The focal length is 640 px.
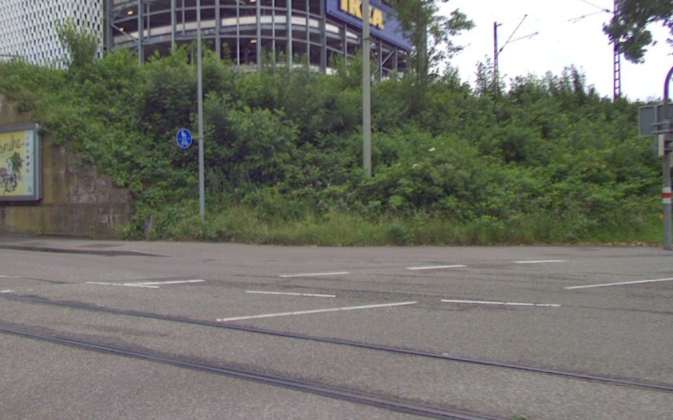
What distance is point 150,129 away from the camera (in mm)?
23742

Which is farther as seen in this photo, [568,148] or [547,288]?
[568,148]

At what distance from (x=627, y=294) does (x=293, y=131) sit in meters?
16.2

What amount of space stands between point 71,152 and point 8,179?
3429mm

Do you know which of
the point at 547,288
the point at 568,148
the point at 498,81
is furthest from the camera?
the point at 498,81

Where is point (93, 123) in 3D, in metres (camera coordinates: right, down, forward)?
(-9.45, -3.26, 23.95)

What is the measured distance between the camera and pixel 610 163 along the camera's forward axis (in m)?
25.1

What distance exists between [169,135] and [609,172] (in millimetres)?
15887

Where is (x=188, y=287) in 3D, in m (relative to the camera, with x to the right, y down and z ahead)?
(-2.49, 1.27, 10.62)

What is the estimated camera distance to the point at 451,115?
26.3 meters

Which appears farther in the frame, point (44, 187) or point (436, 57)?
point (436, 57)

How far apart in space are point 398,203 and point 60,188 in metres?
12.2

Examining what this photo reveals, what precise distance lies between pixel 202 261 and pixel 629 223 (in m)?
14.7

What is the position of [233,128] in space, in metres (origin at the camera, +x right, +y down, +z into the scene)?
(-3.78, -2.88, 23.07)

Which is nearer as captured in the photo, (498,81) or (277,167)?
(277,167)

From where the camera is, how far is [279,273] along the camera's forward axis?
13.2m

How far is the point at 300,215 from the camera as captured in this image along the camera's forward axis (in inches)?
792

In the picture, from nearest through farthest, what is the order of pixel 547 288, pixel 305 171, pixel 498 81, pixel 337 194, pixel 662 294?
pixel 662 294
pixel 547 288
pixel 337 194
pixel 305 171
pixel 498 81

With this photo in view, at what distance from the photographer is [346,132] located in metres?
25.6

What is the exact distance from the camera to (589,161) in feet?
84.6

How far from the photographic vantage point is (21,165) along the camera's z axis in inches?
904

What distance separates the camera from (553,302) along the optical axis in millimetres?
9130

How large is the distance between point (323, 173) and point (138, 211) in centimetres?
637
